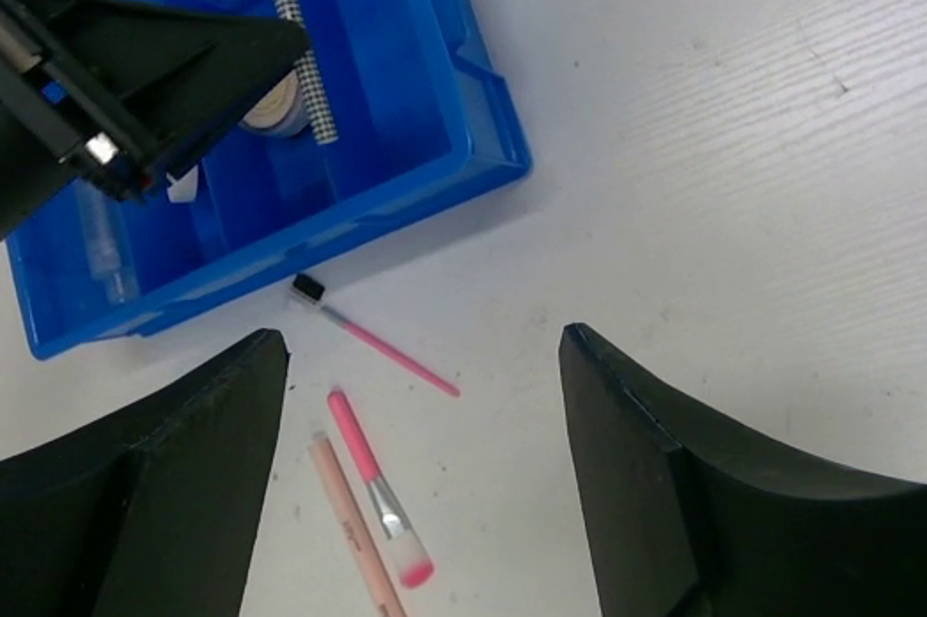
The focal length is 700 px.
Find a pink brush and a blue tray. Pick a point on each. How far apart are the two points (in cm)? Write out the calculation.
Pink brush: pixel (413, 562), depth ≈ 41.3 cm
Blue tray: pixel (420, 105), depth ≈ 40.2 cm
Difference across the image ≈ 26.8 cm
Depth difference = 41.3 − 40.2 = 1.1 cm
Total distance = √(difference across the image² + depth difference²) = √(26.8² + 1.1²) = 26.8 cm
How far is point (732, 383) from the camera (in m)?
0.328
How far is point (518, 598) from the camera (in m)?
0.384
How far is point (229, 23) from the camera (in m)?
0.276
